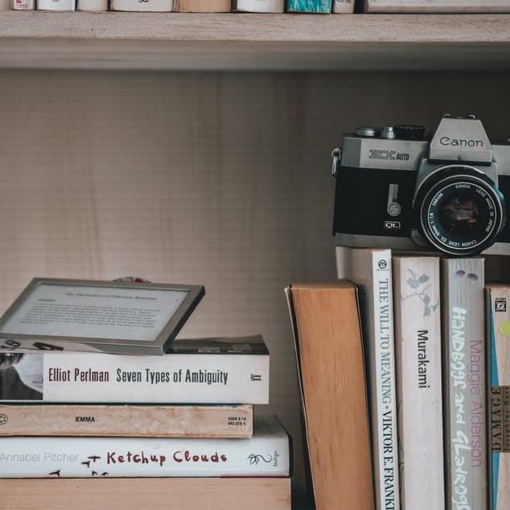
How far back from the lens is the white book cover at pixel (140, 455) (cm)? 68.9
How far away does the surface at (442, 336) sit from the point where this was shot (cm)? 67.6
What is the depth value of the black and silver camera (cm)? 68.6
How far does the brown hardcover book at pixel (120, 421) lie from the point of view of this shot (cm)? 68.7
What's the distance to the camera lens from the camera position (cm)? 68.7
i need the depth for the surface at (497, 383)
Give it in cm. 67.3
